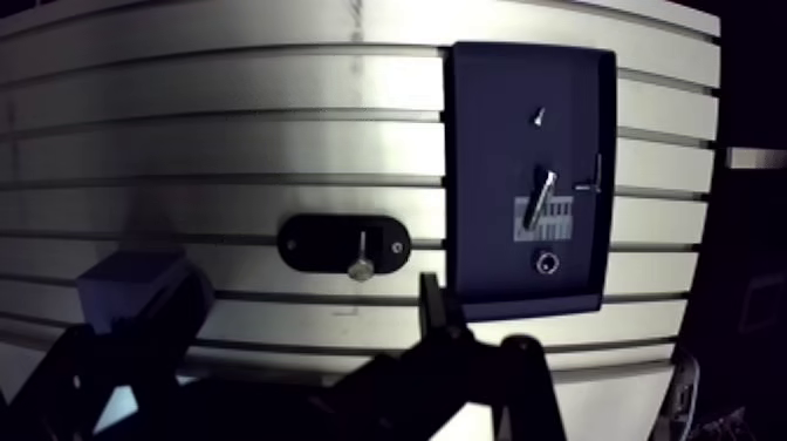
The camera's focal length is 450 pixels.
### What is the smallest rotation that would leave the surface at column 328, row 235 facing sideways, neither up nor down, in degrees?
70 degrees

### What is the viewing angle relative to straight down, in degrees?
15 degrees

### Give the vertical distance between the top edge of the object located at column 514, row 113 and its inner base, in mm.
24 mm

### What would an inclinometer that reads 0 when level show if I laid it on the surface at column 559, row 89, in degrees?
1 degree

